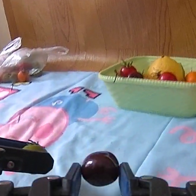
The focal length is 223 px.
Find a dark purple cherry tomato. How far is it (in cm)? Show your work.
Position in the image: (99, 168)
Edge pixels: (100, 151), (100, 186)
Size in the image = 186 - 151 = 35 px
Real size ≈ 2.3 cm
Distance = focal length · real size / size in the image = 223 · 2.3 / 35 = 14.7 cm
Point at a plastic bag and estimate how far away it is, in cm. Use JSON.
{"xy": [11, 63], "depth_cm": 55.1}
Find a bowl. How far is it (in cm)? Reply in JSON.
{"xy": [157, 100], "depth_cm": 28.8}
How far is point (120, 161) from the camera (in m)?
0.225
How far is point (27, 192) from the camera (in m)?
0.089
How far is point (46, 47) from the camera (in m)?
0.679
